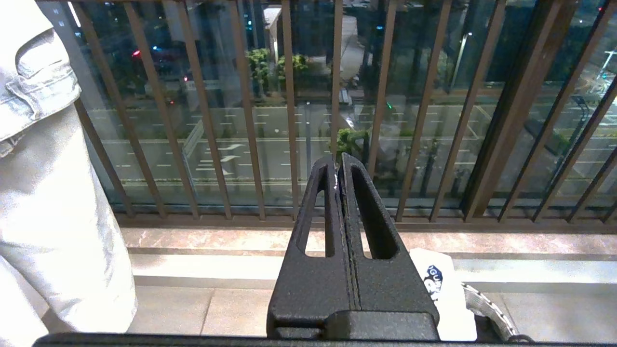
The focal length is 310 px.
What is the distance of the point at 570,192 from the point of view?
1113 mm

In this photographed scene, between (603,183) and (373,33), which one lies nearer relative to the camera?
(373,33)

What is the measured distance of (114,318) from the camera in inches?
28.62

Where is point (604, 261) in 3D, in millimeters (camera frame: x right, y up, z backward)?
(1136, -332, -1181)

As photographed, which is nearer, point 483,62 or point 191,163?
point 483,62

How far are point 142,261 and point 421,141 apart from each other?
3.810 feet

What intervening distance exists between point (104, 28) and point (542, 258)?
1.567m

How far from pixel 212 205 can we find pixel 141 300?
0.520 meters

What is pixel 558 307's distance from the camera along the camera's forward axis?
122.4cm

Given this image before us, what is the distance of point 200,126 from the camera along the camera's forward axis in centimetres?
97.1

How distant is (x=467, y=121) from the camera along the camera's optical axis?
0.924 meters

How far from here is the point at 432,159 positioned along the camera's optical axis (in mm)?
1037

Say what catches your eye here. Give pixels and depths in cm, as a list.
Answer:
- laundry basket [486,308]: 89.8 cm

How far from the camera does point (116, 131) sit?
0.999 meters

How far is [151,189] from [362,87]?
0.814 m

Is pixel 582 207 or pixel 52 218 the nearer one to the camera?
pixel 52 218

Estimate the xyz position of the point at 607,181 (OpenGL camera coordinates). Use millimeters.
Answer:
(1043, -22, -1075)

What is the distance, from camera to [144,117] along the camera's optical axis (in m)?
0.961
